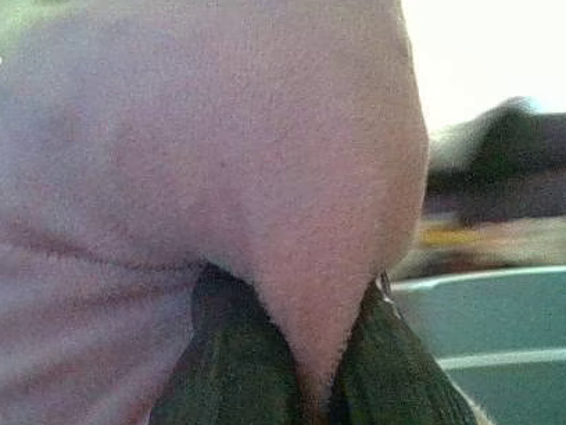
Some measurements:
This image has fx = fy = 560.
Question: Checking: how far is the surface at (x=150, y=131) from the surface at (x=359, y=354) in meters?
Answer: 0.05 meters

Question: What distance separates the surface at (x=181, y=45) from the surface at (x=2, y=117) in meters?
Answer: 0.04 meters

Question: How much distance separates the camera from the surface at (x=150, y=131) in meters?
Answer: 0.08 meters

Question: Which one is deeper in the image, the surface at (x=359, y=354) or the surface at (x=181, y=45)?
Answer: The surface at (x=181, y=45)

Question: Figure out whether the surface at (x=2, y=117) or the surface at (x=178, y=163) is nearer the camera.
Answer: The surface at (x=178, y=163)

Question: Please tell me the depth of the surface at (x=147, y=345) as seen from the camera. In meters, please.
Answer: 0.10 meters

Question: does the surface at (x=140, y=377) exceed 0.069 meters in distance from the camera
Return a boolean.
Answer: True

